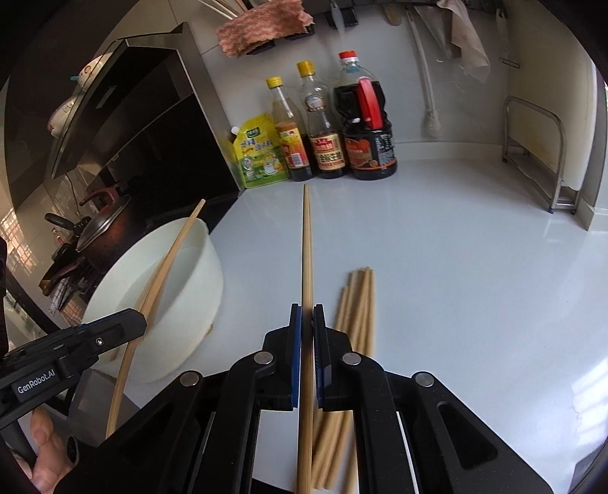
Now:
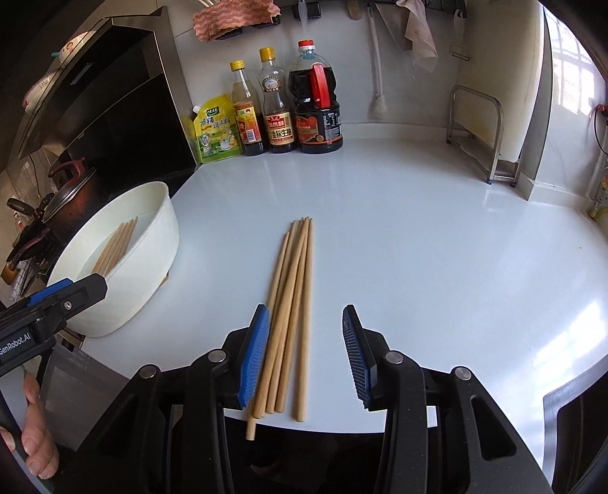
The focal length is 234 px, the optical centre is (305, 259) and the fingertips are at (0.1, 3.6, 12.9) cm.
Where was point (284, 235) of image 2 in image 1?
[343, 288]
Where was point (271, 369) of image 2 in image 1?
[324, 451]
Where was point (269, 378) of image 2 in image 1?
[322, 459]
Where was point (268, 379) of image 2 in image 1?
[320, 460]
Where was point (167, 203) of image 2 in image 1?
[206, 249]
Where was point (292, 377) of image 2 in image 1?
[345, 457]
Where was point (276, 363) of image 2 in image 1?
[329, 445]
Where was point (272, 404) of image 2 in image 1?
[322, 481]
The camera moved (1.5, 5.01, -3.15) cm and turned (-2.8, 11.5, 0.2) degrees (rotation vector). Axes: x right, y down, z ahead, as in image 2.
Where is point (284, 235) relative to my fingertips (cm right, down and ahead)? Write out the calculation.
In image 1: (343, 288)
Lens distortion: small
With the camera's turn undone = (343, 288) rotated by (2.8, -11.5, -0.2) degrees = (296, 276)
Disparity in y = 276 - 235 = 41 px
Pixels from centre = 276 - 259 = 17 px
Depth = (focal length * move down - pixels from centre * move ahead) / disparity = (234 * 5.01 - 17 * (-3.15)) / 41 = (1172.34 - (-53.55)) / 41 = 1225.89 / 41 = 29.9 cm
Right of the camera = (x - centre x) * depth / focal length = (284 - 305) * 29.9 / 234 = -2.7 cm
Down from the camera = (y - centre y) * depth / focal length = (235 - 259) * 29.9 / 234 = -3.1 cm
From the fingertips = (right, down, depth) - fingertips = (-2.7, -3.1, 29.9) - (0.1, 3.6, 12.9) = (-2.8, -6.7, 17.0) cm
Between the fingers? no
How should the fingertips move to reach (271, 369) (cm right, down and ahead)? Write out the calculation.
In image 1: (324, 451)
Lens distortion: too large to triangulate
Estimated depth: about 17.8 cm
Right of the camera: about -2.8 cm
Down from the camera: about 9.1 cm
From the fingertips = (right, down, depth) - fingertips = (-2.8, 9.1, 17.8) - (0.1, 3.6, 12.9) = (-2.9, 5.5, 4.9) cm
Between the fingers? no
